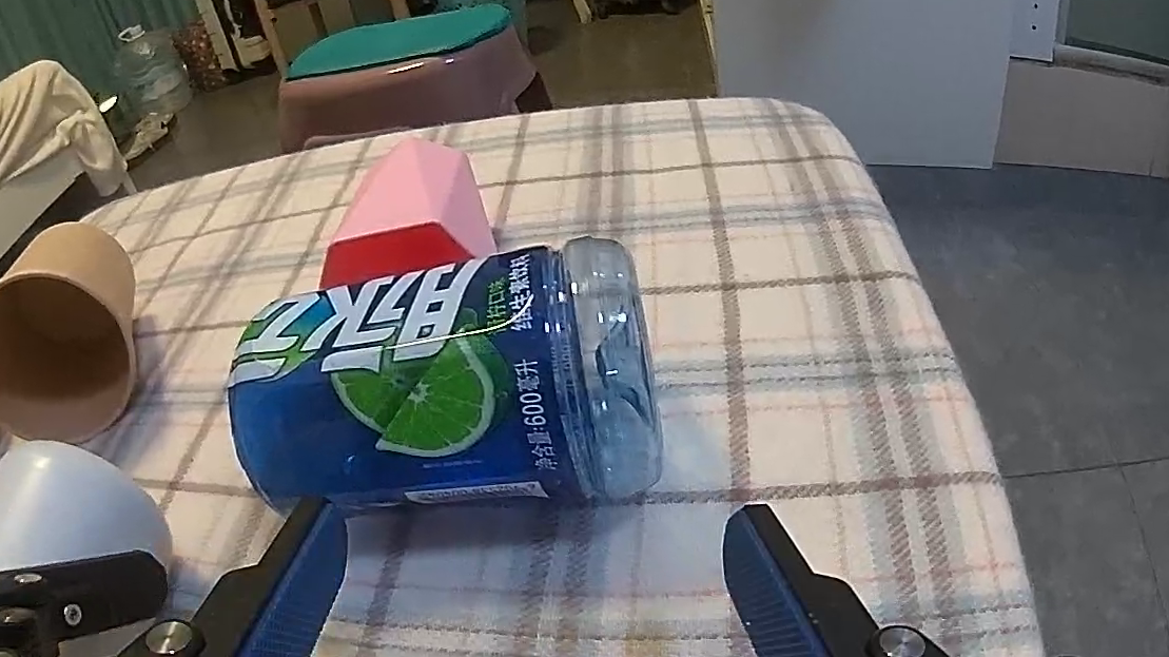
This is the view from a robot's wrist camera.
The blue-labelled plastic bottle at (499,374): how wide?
6.0 centimeters, roughly.
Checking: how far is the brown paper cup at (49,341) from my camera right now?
Estimated at 28.1 centimeters.
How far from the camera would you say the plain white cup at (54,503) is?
Roughly 14.1 centimeters.
